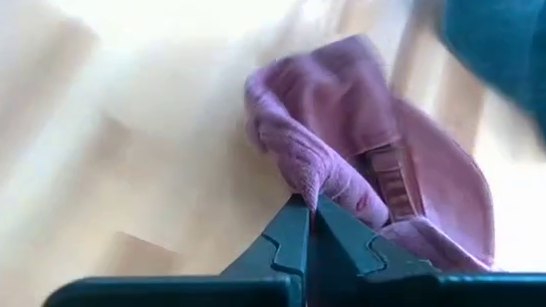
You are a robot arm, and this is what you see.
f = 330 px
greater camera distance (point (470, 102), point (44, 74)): point (470, 102)
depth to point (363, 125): 7.0 inches
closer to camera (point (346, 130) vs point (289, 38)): point (346, 130)
